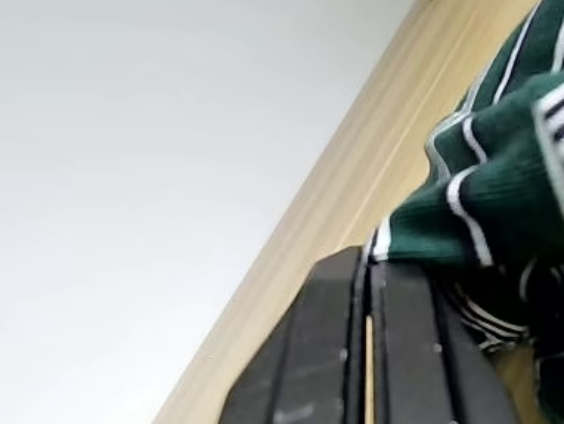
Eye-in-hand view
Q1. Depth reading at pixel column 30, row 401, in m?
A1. roughly 0.585 metres

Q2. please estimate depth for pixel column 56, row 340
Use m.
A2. roughly 0.598 metres

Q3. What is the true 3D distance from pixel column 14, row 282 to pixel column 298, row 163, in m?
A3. roughly 0.394 metres

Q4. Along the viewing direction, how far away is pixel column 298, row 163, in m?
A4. roughly 0.718 metres

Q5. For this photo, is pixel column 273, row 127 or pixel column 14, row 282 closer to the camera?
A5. pixel column 14, row 282

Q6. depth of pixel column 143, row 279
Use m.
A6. roughly 0.635 metres

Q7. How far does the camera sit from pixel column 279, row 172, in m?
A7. roughly 0.708 metres

